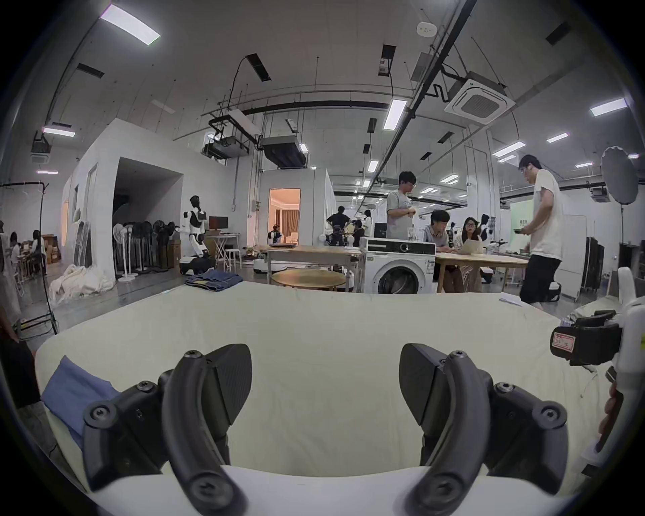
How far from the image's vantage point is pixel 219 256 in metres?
4.24

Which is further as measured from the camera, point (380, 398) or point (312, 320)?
point (312, 320)

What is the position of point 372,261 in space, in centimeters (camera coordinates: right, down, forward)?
(37.8, 2.0, 143.8)

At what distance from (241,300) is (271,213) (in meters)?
6.47

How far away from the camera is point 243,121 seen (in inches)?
129.83

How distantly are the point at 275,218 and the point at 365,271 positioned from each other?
19.479 feet

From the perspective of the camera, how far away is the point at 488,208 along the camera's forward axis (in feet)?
15.65

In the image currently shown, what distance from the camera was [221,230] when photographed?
5.25 metres

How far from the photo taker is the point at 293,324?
602 millimetres

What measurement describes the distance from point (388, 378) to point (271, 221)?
6928 millimetres

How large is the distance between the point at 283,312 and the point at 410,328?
463 mm

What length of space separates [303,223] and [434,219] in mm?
4868

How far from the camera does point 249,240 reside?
19.627ft

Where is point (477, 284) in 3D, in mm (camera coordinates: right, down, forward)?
(1961, 327, 1901)

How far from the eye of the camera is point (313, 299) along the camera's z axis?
0.86 m

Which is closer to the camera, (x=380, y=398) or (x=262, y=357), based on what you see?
(x=380, y=398)

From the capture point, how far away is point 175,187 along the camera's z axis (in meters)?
3.74

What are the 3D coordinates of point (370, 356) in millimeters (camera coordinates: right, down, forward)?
(121, 248, 433)

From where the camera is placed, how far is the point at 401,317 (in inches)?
26.43

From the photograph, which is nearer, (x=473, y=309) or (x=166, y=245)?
(x=473, y=309)

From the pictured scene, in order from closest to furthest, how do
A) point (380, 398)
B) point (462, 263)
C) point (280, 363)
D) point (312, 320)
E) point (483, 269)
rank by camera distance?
point (380, 398)
point (280, 363)
point (312, 320)
point (462, 263)
point (483, 269)

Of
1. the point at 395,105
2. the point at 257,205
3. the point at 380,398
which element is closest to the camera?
the point at 380,398

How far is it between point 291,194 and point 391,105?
15.057ft
